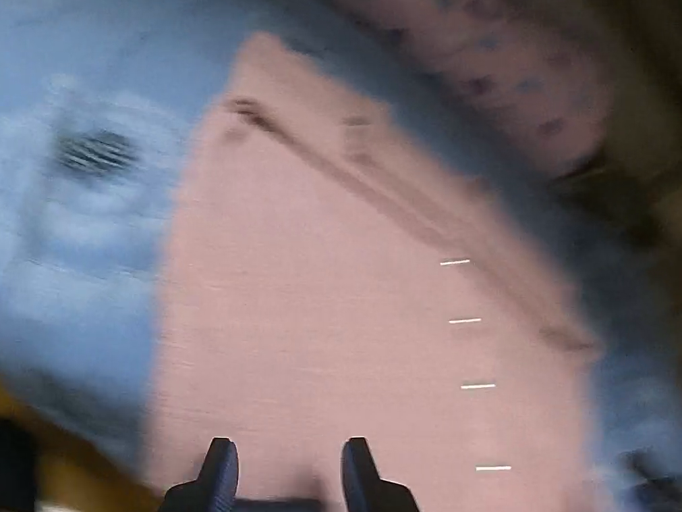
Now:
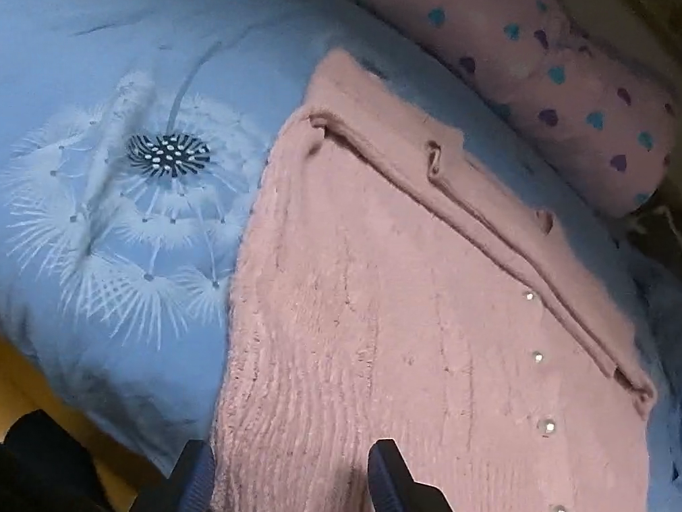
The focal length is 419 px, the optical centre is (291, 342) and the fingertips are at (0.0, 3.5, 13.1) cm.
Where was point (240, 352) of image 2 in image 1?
[174, 341]
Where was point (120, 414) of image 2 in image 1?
[69, 406]
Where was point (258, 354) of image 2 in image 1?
[192, 342]
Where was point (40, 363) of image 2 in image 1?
out of view
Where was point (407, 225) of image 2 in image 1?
[334, 204]
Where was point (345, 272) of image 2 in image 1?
[272, 257]
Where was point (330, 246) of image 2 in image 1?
[256, 232]
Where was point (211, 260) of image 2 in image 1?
[140, 256]
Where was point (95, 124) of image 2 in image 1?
[22, 130]
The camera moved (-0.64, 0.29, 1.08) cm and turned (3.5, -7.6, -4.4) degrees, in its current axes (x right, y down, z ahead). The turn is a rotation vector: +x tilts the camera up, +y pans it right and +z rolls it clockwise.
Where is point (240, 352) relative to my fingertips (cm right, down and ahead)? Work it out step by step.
In image 1: (174, 341)
Lens distortion: too large to triangulate
Estimated depth ≈ 14.6 cm
Right of the camera = (x − centre x) × depth ÷ focal length = (240 − 291) × 14.6 ÷ 419 = -1.8 cm
Down from the camera = (y − centre y) × depth ÷ focal length = (352 − 342) × 14.6 ÷ 419 = 0.3 cm
Offset = (right, down, depth) − fingertips = (-1.8, 0.3, 14.6) − (0.0, 3.5, 13.1) = (-1.8, -3.2, 1.5) cm
Between the fingers? no
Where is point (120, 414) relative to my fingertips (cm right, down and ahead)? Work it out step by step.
In image 1: (69, 406)
Lens distortion: too large to triangulate
Estimated depth ≈ 14.0 cm
Right of the camera ≈ -6.2 cm
Down from the camera ≈ 2.6 cm
Offset = (right, down, depth) − fingertips = (-6.2, 2.6, 14.0) − (0.0, 3.5, 13.1) = (-6.2, -0.9, 0.9) cm
Between the fingers? no
